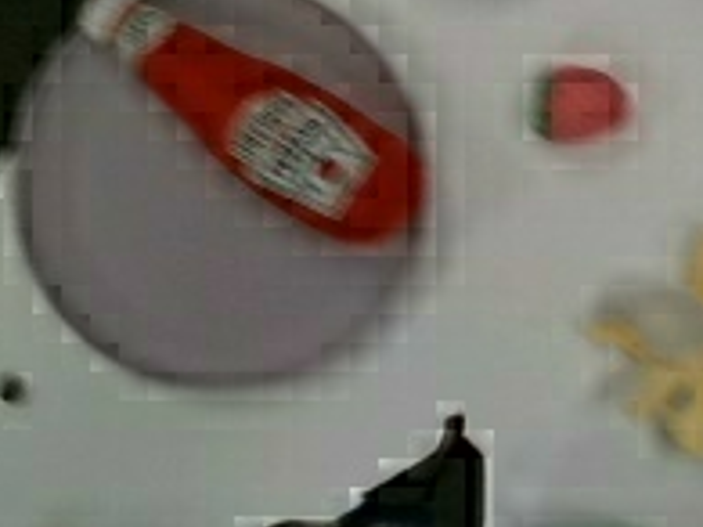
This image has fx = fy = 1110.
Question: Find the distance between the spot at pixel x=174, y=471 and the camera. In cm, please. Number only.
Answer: 57.2

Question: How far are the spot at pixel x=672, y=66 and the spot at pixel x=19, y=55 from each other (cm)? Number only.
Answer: 94.4

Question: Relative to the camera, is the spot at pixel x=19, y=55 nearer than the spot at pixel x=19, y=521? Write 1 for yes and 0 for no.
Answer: 0

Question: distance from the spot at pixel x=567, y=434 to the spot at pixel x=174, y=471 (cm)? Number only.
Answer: 19.5

